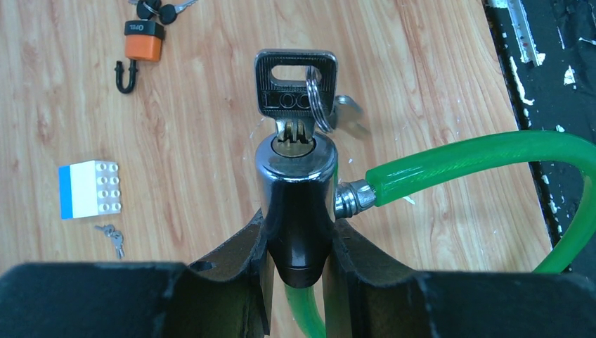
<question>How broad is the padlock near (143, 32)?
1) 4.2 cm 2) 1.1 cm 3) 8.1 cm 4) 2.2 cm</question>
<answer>1) 4.2 cm</answer>
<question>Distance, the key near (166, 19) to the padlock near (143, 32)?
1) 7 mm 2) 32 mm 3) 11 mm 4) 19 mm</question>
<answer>2) 32 mm</answer>
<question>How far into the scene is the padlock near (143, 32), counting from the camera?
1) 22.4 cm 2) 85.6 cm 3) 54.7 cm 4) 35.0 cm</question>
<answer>4) 35.0 cm</answer>
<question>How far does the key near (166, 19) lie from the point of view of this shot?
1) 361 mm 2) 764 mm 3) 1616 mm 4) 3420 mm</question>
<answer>1) 361 mm</answer>
